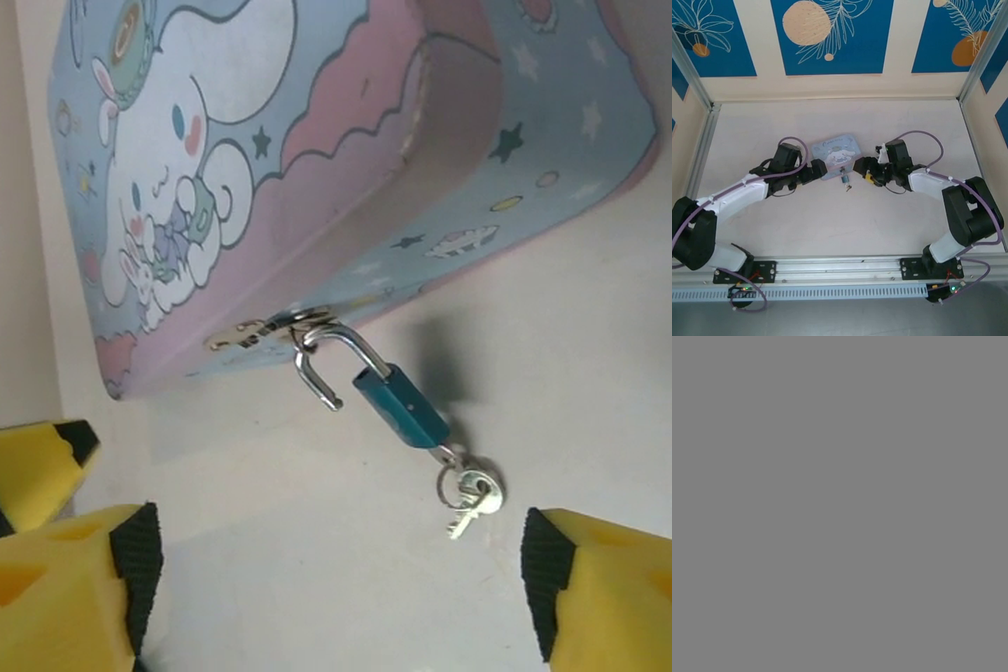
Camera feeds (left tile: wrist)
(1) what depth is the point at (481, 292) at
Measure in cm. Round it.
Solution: Estimated at 15 cm.
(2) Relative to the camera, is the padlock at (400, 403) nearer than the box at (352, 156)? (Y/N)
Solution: N
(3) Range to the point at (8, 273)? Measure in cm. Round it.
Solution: The depth is 65 cm.
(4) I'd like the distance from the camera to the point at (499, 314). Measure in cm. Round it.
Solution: I'd estimate 15 cm.
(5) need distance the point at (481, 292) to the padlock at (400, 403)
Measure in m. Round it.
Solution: 0.04 m
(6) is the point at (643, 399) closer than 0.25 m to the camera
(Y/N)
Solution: Y
